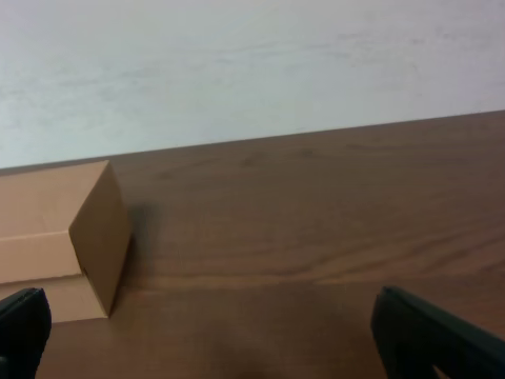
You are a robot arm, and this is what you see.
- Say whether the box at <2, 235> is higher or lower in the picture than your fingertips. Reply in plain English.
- In the picture, the box at <2, 235> appears higher than the fingertips.
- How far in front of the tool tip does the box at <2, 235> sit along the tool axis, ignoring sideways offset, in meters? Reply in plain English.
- Only counting the approach direction, the box at <2, 235> is forward of the fingertip plane by 0.153 meters.
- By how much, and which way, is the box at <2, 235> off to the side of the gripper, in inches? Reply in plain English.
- To line the gripper up with the box at <2, 235>, it needs to move 6.4 inches to the left.
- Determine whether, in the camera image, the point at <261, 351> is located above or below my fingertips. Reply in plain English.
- In the camera image, the point at <261, 351> is below the fingertips.
